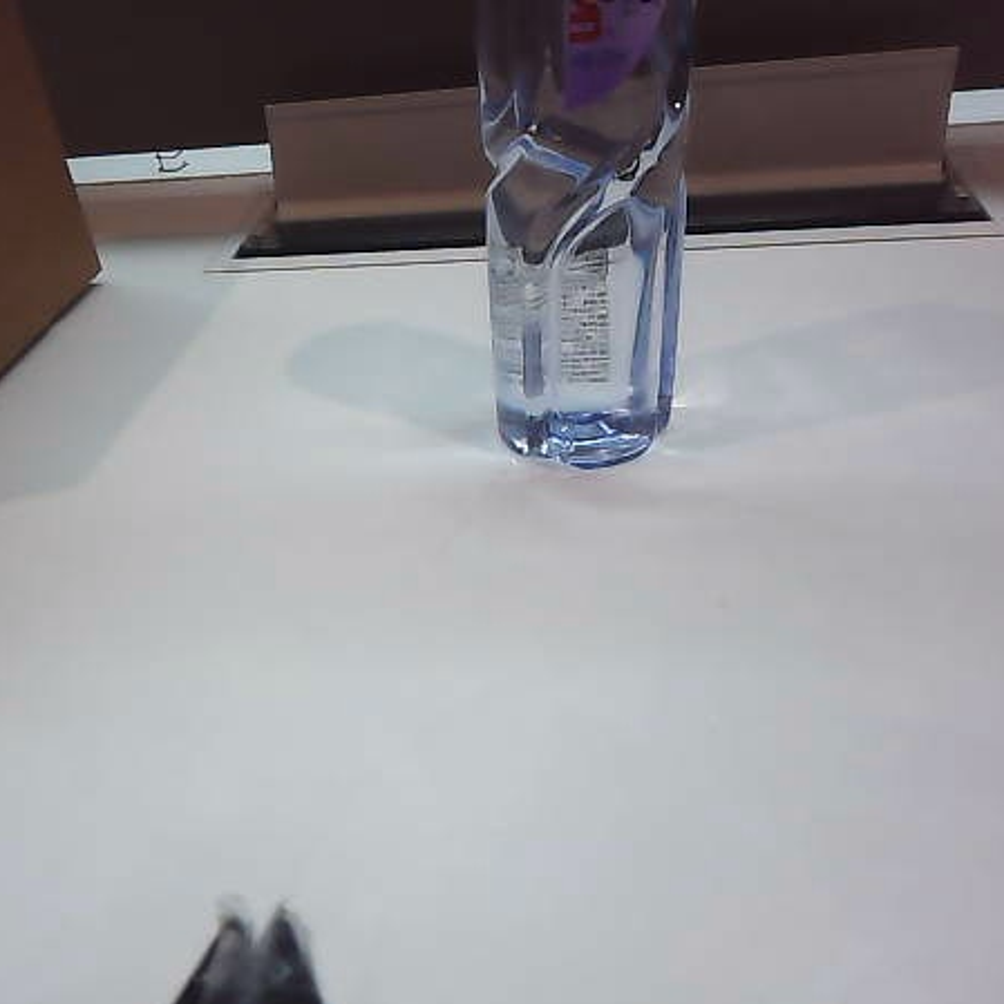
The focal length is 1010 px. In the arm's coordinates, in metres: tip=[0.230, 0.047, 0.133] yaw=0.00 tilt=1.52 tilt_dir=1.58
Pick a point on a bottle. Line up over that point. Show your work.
Bottle: pixel (580, 247)
Going straight down, the gripper lands: below the image
Gap right in the image: about 0.069 m
Gap up in the image: about 0.250 m
Image right, in the arm's axes = (cos(yaw), sin(yaw)) = (cos(0.00), sin(0.00)) = (1.000, 0.000)
Image up, in the arm's axes = (-sin(yaw), cos(yaw)) = (0.000, 1.000)
Move = gap right * image right + gap up * image up = 0.069 * (1.000, 0.000) + 0.250 * (0.000, 1.000) = (0.069, 0.250) m
Goal = tip + move = (0.230, 0.047) + (0.069, 0.250) = (0.299, 0.297) m
Length of the move = sqrt(0.069^2 + 0.250^2) = 0.259 m
Already lined up (within 0.02 m)? 0.259 >= 0.02, so no
